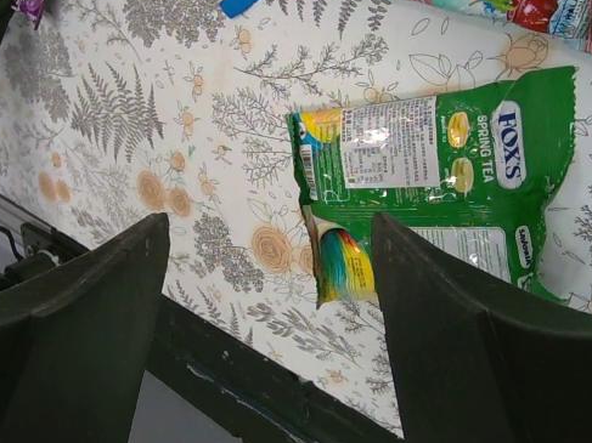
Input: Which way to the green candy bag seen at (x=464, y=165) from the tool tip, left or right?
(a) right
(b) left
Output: a
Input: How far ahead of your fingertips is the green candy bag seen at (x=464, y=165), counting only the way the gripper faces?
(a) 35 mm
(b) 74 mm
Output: b
